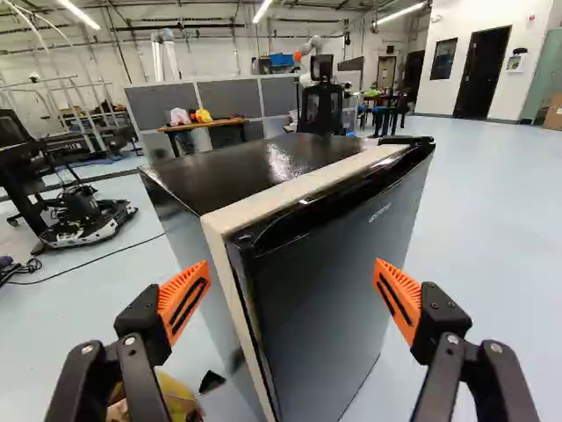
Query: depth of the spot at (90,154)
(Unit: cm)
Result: 389.9 centimeters
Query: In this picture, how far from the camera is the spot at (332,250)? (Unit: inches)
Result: 9.6 inches
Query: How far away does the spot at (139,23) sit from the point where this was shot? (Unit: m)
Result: 5.544 meters
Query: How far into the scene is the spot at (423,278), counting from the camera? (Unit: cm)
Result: 110.1 centimeters
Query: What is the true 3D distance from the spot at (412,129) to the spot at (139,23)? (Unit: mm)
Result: 7844 millimeters
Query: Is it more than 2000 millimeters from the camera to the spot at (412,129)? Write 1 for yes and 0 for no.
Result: 1
